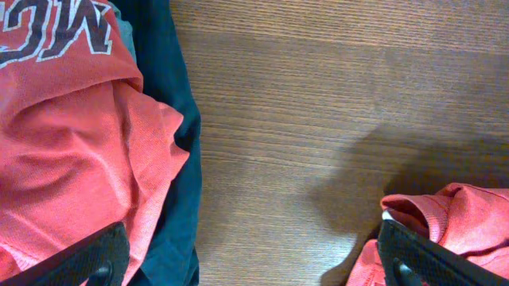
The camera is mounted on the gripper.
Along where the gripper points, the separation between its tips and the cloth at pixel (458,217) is 6 cm.
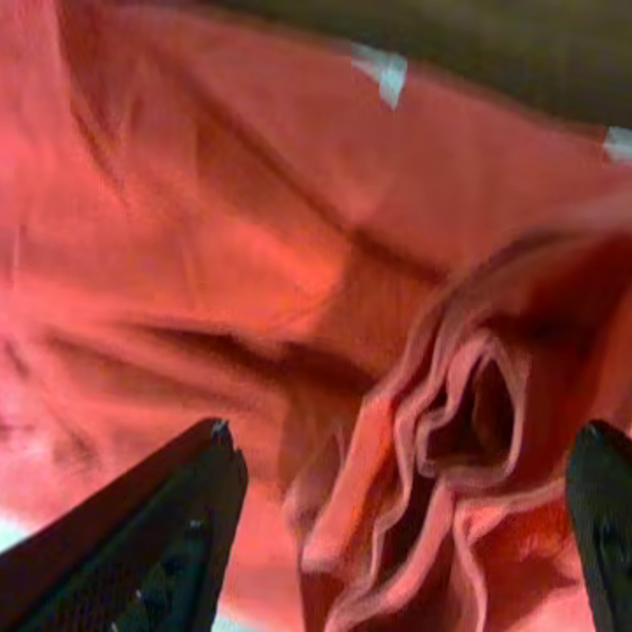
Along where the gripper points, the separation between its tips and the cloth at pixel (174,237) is 6 cm.
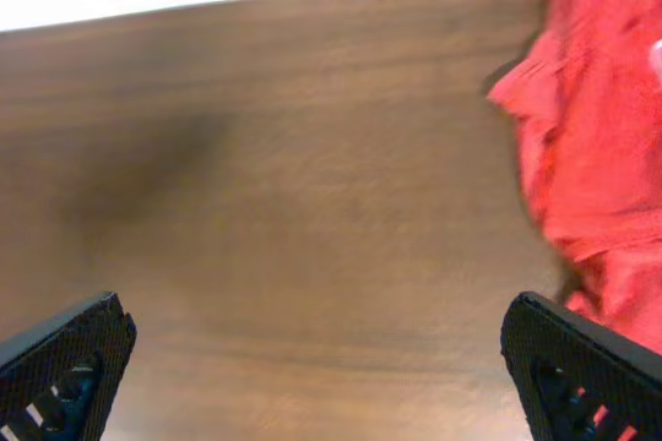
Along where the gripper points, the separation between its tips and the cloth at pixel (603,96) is 28 cm.
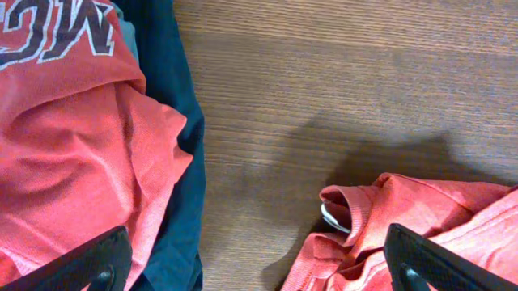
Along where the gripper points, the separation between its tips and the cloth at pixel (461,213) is 7 cm.
